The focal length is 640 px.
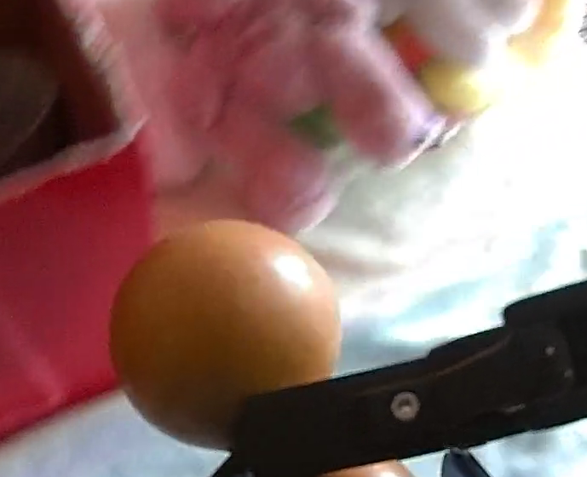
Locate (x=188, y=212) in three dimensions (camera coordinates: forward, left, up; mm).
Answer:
(303, 51, 13)

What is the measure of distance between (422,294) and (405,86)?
0.097 m

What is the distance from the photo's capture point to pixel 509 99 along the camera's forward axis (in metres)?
0.394

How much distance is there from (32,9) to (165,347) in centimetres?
25.0

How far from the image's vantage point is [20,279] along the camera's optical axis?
0.559ft

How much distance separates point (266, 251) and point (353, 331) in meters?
0.159

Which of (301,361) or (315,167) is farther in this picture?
(315,167)

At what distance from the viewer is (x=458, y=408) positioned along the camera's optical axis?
3.40 inches

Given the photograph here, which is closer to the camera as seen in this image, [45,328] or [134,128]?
[134,128]

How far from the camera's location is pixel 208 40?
29.2 centimetres

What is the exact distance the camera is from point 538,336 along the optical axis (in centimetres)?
7.6

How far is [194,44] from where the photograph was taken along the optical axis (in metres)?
0.296

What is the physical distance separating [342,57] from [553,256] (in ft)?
0.498

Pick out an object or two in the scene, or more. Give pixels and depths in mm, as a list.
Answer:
- wooden gourd (214, 338): 113 mm
- pale blanket (512, 219): 328 mm

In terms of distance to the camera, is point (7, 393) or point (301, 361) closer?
point (301, 361)

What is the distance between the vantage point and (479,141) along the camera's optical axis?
1.191 ft

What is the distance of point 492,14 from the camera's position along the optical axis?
1.008ft

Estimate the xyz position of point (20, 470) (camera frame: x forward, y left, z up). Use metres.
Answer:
(0.217, 0.108, -0.086)
